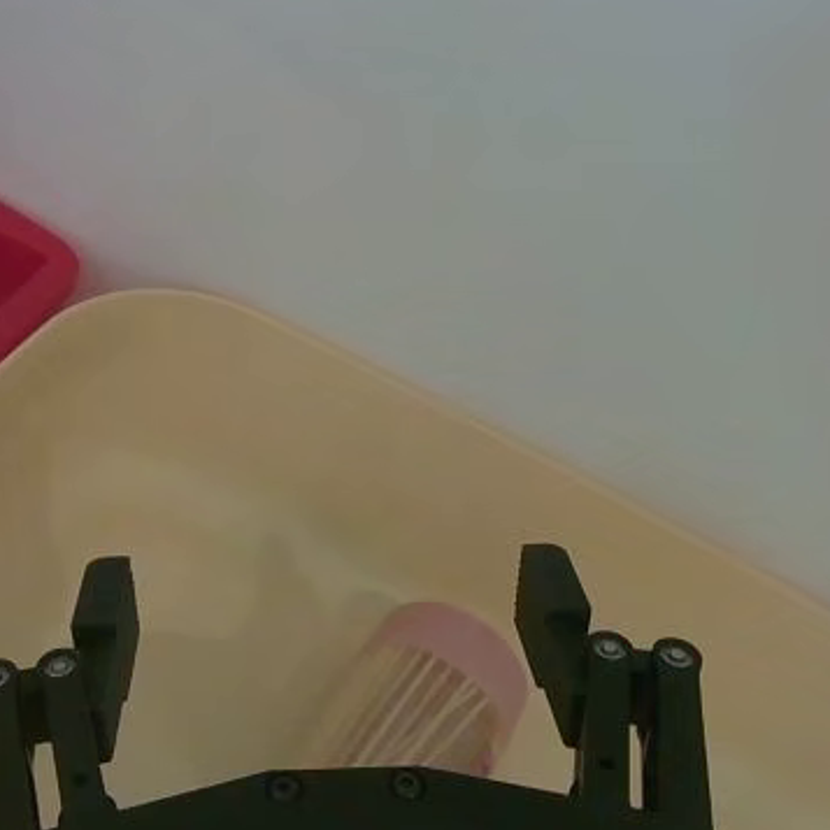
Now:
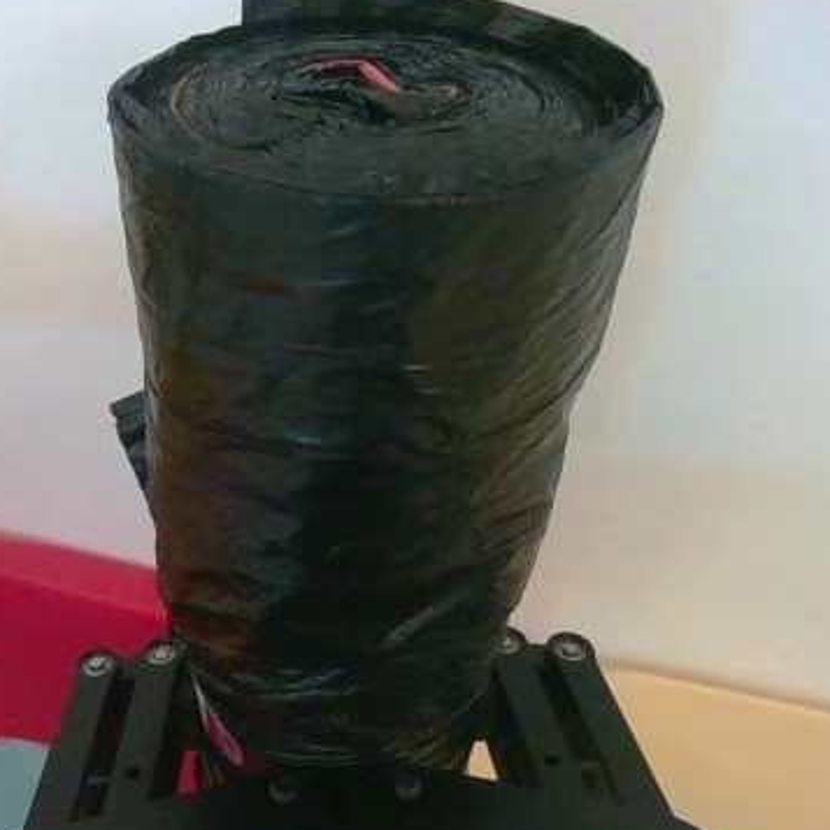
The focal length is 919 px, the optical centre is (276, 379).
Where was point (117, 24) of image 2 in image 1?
out of view
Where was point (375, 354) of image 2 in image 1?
moved
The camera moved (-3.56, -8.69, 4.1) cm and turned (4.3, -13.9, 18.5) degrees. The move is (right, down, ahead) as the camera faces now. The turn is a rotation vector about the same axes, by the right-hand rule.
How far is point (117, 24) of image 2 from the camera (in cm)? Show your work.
Match in image 1: out of view, so can't triangulate
Depth ≈ 16.6 cm
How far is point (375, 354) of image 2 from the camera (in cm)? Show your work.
Match in image 1: it moved, so can't triangulate
Depth ≈ 7.7 cm
